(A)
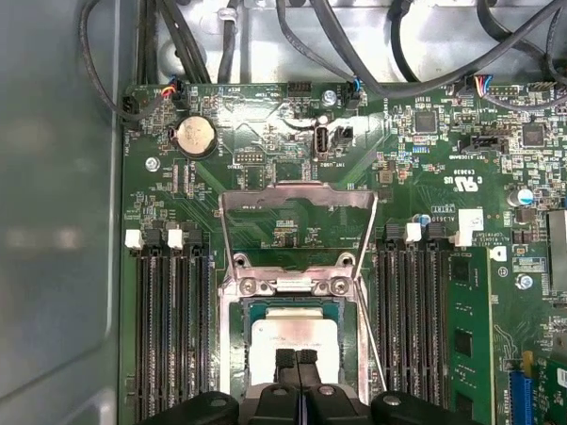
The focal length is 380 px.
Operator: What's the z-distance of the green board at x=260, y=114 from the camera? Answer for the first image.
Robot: Approximately 0.202 m
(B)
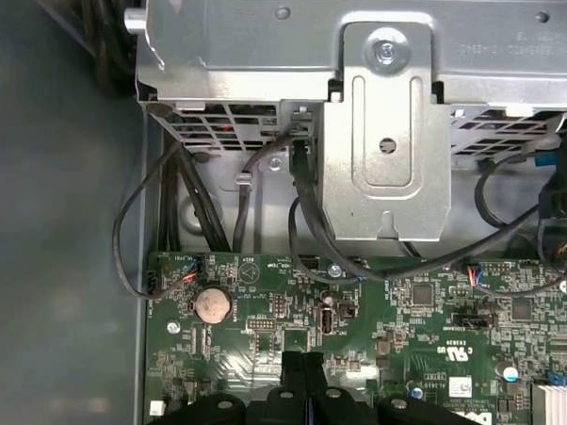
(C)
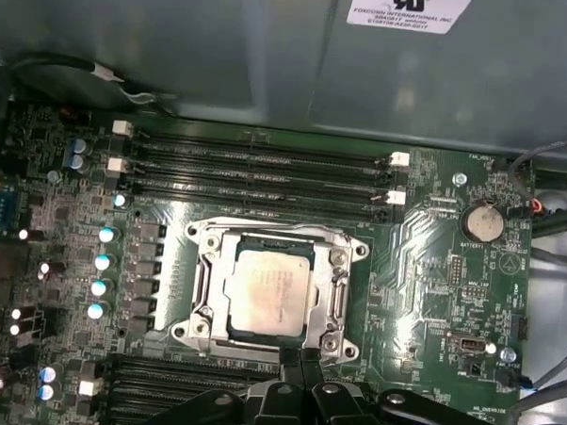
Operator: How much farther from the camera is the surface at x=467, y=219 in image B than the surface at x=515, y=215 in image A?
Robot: 0.037 m
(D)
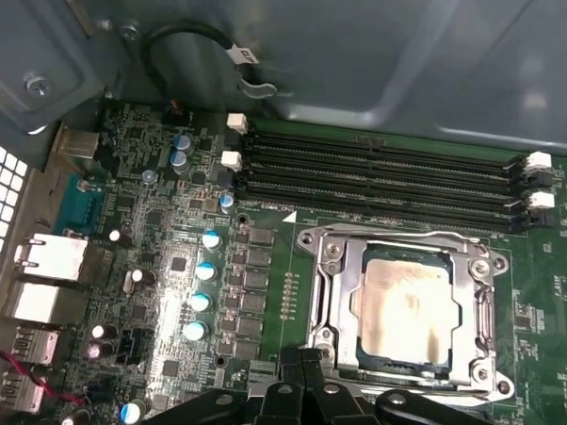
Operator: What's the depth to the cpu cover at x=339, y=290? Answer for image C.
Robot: Approximately 0.200 m
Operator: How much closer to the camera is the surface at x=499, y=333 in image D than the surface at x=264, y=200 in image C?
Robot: 0.035 m
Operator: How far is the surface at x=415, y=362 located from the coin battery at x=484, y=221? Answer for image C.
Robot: Approximately 0.086 m
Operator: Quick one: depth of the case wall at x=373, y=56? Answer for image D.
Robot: Approximately 0.155 m
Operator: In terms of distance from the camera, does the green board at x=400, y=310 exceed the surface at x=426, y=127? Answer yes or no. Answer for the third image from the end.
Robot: Yes
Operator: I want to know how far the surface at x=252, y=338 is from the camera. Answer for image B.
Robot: Approximately 0.217 m
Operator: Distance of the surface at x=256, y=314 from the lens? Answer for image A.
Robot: Approximately 0.185 m
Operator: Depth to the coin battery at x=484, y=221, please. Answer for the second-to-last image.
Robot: Approximately 0.206 m
